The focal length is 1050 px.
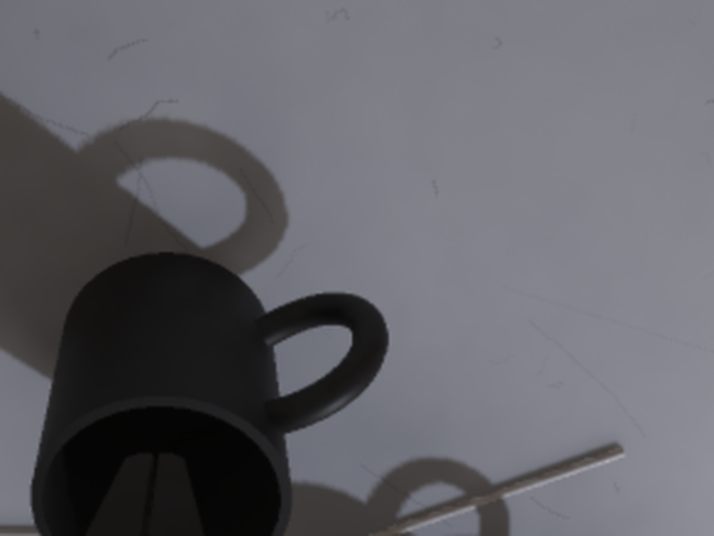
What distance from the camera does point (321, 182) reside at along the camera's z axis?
32.5 centimetres

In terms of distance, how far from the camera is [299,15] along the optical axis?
0.989ft

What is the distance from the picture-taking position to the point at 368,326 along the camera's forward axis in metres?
0.292

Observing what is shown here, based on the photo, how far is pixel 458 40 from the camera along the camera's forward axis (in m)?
0.312
